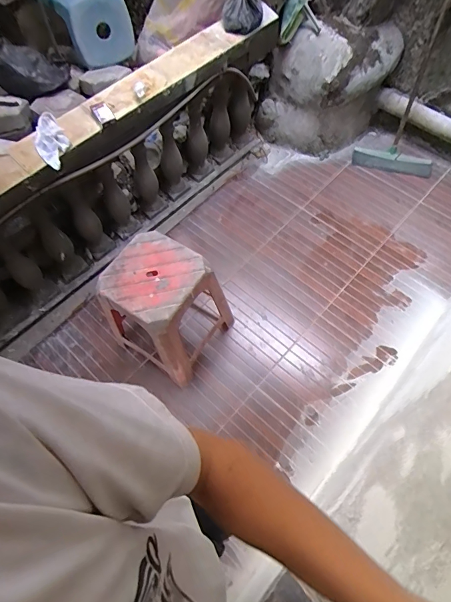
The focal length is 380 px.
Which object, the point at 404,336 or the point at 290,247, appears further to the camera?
the point at 290,247

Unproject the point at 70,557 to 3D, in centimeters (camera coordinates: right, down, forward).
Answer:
(-8.0, 13.2, 19.7)

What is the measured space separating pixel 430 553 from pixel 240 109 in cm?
177.3

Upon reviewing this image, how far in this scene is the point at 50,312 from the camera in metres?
1.586

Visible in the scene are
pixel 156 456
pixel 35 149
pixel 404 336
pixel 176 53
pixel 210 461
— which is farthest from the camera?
pixel 404 336

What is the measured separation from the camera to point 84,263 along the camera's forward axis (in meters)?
1.663

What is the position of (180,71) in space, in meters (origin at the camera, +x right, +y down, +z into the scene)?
(-0.158, -0.803, 1.347)

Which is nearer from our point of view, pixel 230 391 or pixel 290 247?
pixel 230 391

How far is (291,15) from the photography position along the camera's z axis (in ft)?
5.183

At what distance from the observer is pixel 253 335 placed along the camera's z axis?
62.22 inches

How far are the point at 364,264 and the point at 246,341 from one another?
24.50 inches

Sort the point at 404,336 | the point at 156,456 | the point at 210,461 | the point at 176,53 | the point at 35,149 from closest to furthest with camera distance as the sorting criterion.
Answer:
the point at 156,456 → the point at 210,461 → the point at 35,149 → the point at 176,53 → the point at 404,336

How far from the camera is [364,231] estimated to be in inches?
68.70

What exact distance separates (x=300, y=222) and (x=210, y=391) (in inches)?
34.38

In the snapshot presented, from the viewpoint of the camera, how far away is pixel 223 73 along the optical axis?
1.466 metres

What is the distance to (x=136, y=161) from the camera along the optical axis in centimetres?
155.1

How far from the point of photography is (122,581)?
0.776ft

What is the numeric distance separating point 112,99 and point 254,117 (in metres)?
0.869

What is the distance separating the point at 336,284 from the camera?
5.400ft

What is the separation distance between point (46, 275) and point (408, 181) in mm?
1696

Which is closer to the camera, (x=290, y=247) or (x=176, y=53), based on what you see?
(x=176, y=53)

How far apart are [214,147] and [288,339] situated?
1.030 m

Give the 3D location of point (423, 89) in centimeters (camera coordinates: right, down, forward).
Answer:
(89.5, -95.4, 174.4)
